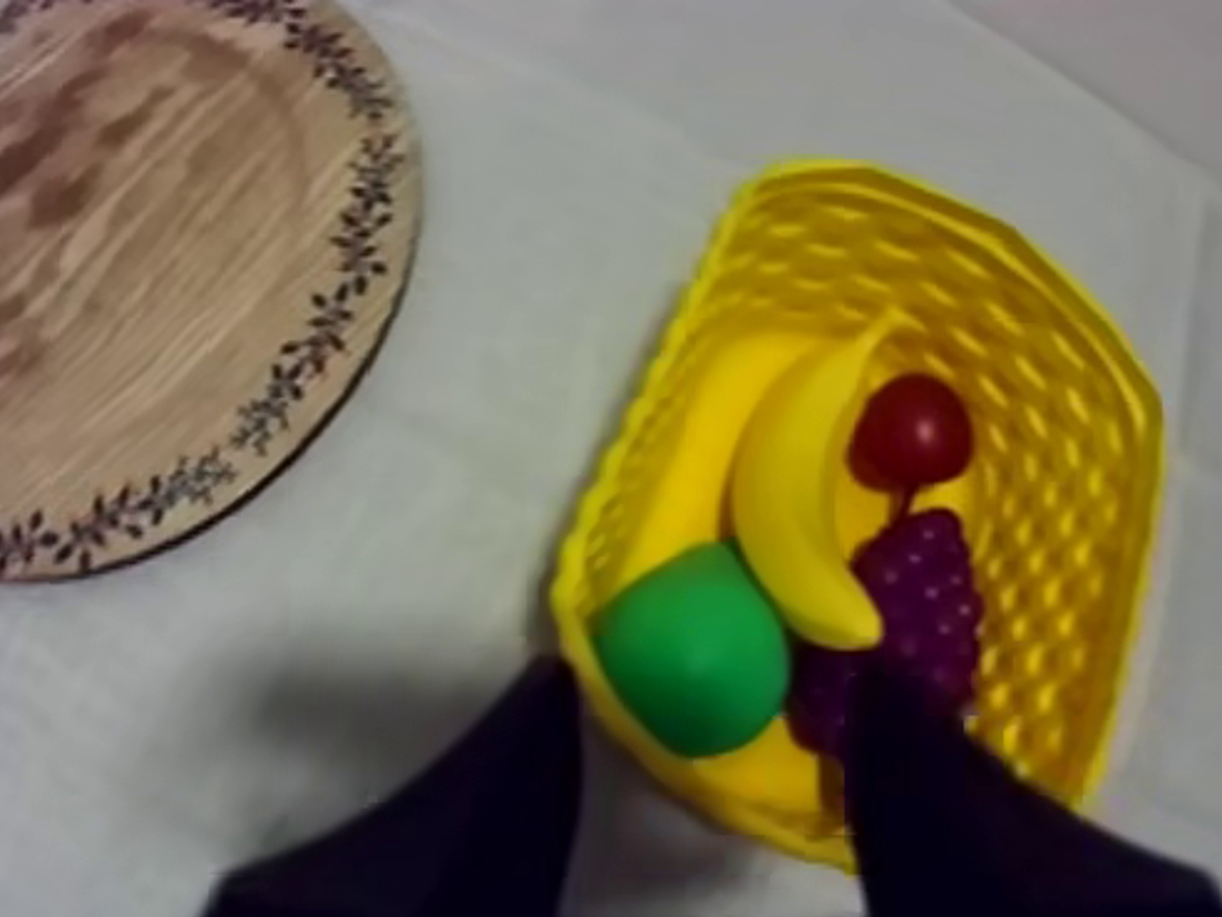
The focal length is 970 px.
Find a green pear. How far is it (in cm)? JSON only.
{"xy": [689, 652], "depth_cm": 28.9}
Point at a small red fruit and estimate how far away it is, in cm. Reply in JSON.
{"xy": [910, 436], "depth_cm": 36.3}
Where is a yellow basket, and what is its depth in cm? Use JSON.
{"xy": [1086, 349], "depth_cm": 34.1}
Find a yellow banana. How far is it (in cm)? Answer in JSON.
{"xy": [791, 498], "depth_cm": 33.2}
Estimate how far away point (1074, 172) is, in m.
0.490
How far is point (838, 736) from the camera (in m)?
0.329
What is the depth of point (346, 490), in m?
0.325
